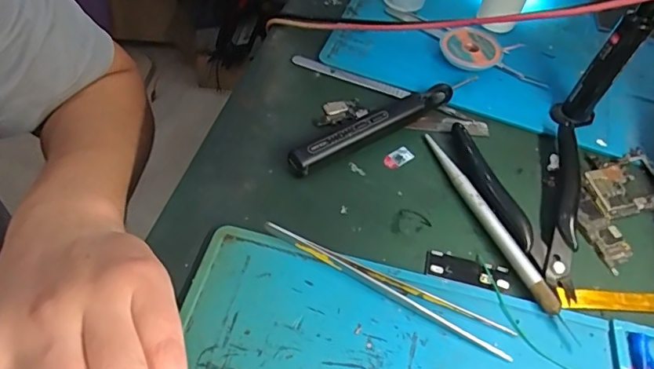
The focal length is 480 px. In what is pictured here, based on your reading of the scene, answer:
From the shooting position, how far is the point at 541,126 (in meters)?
0.328

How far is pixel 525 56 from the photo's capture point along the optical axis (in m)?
0.359

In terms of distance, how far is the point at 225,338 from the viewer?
22.2 centimetres

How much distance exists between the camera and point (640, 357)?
233 millimetres

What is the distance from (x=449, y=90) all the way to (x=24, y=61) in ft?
0.911

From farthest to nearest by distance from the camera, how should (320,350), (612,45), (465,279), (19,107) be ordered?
1. (19,107)
2. (612,45)
3. (465,279)
4. (320,350)

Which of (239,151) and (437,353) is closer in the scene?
(437,353)

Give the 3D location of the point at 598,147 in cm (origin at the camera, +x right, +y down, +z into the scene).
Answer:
(18.0, -2.5, 32.1)

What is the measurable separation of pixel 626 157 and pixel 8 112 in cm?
41.2

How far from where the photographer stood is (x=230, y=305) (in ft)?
0.759

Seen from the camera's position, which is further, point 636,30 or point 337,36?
point 337,36

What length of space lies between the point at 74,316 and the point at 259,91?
19.3cm

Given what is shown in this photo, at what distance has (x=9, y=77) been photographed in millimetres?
310

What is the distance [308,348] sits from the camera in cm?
22.4

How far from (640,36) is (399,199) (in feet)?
0.540

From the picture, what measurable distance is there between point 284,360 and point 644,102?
12.31 inches

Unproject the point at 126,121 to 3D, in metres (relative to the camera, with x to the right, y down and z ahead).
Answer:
(-0.147, -0.046, 0.355)

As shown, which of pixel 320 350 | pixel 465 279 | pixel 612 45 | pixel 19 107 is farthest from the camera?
pixel 19 107

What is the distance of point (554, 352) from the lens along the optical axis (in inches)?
9.20

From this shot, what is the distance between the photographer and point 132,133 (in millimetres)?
346

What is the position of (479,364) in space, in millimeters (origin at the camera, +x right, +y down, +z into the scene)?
(72, 84, 227)

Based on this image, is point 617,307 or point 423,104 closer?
point 617,307

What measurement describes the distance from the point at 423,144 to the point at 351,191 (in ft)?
0.204
